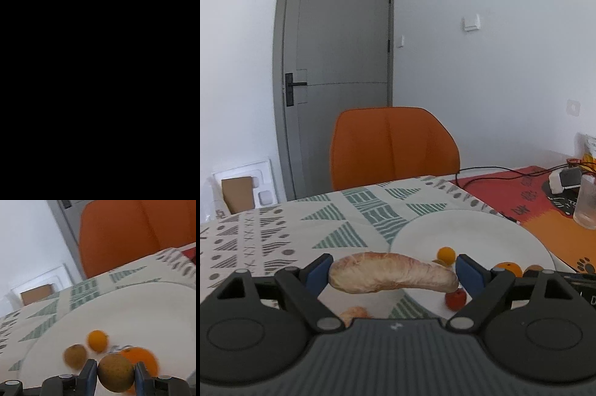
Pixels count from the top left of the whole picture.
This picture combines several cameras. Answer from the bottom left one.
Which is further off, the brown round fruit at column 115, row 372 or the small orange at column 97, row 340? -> Of the brown round fruit at column 115, row 372 and the small orange at column 97, row 340, the camera is farther from the small orange.
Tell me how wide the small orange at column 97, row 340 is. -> The true width of the small orange at column 97, row 340 is 1.0 in.
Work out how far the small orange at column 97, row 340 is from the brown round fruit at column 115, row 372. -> Measured point to point, the small orange at column 97, row 340 and the brown round fruit at column 115, row 372 are 5.8 in apart.
